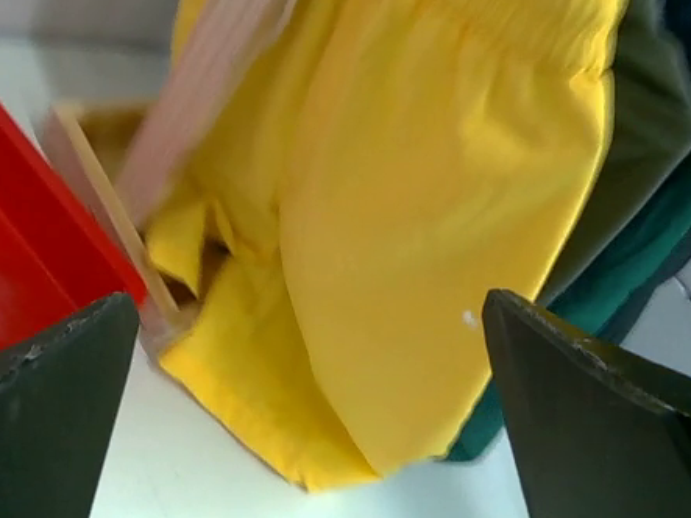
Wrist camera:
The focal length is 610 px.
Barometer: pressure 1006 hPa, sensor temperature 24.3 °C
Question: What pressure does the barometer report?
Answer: The barometer reports a pressure of 1006 hPa.

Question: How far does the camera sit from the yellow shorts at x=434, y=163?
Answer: 12.6 inches.

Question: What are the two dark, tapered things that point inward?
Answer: gripper fingers

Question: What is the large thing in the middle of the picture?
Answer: a piece of clothing

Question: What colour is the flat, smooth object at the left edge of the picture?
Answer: red

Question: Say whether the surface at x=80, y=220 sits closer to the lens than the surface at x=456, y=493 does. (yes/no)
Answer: Yes.

